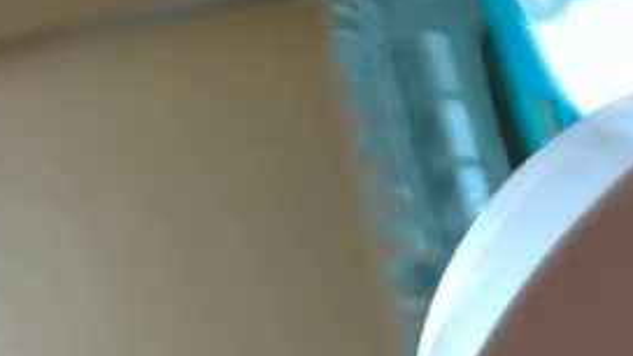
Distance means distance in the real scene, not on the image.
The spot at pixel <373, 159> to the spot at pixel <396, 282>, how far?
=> 189 mm
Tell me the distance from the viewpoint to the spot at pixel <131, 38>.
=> 1149 mm
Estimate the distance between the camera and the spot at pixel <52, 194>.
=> 1141 mm
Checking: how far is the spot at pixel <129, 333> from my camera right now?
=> 1130 mm
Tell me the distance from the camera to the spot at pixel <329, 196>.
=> 1138 mm
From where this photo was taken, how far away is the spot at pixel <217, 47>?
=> 1152 mm
